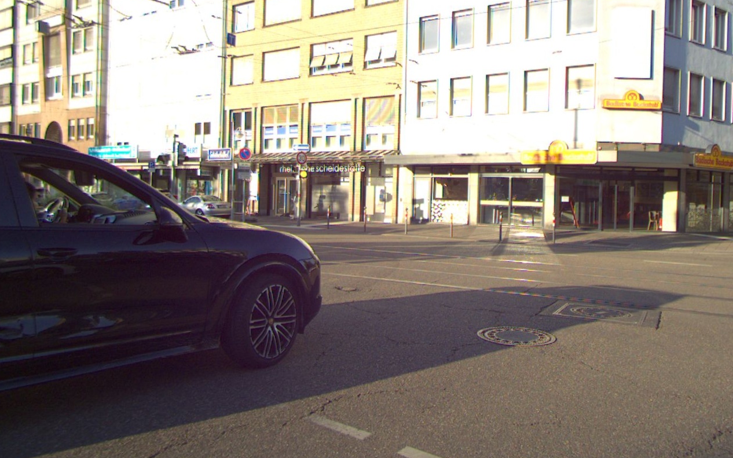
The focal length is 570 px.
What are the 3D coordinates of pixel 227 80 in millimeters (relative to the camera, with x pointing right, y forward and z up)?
(-8596, 35315, 8912)

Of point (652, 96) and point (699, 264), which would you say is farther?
point (652, 96)

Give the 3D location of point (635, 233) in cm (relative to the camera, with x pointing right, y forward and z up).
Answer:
(1026, 2146, -18)

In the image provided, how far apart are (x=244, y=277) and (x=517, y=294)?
4.42 metres

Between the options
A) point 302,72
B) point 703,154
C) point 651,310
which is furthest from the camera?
point 302,72

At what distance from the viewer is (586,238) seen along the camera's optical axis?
1995cm

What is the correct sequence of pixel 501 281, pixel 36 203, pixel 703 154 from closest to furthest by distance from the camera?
pixel 36 203 < pixel 501 281 < pixel 703 154

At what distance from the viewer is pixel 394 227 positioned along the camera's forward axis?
23795 millimetres

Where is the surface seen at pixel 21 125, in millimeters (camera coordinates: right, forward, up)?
(-30206, 50593, 8719)

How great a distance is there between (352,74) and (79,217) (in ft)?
87.8

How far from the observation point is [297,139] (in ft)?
105

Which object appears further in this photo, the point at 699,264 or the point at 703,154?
the point at 703,154

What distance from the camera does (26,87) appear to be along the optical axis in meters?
49.4

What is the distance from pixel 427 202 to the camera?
27.5m

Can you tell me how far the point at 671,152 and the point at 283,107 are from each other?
2067 centimetres

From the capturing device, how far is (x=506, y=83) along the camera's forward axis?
81.4 ft

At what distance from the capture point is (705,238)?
20782 mm

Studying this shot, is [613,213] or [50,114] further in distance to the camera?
[50,114]

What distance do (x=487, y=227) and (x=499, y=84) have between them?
661 centimetres

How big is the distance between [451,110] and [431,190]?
377 centimetres

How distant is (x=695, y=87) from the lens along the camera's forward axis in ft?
79.5

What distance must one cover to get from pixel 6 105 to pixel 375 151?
4093 cm

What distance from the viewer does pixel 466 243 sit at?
1669 centimetres
